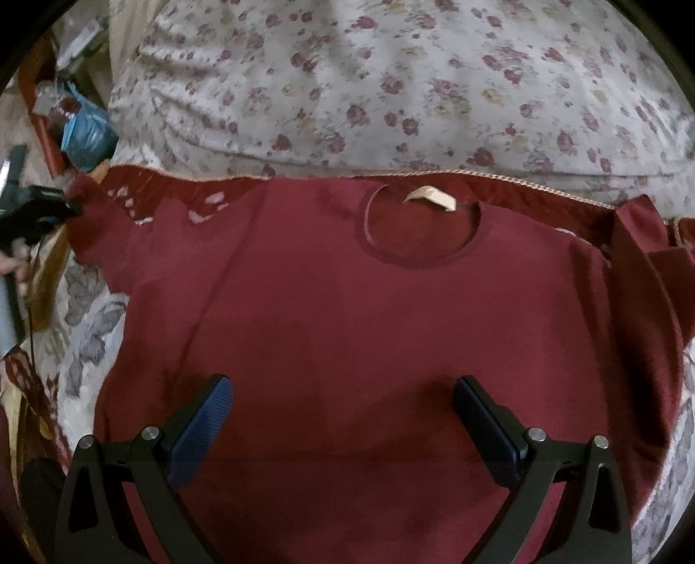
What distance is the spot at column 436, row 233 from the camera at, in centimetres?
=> 19.2
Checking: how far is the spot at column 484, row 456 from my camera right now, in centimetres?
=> 7.6
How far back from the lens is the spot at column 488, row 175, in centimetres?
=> 25.5
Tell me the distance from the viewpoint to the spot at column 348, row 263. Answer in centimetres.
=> 18.3
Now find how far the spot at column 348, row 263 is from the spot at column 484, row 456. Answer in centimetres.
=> 14.3
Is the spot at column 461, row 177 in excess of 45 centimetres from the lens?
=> nope
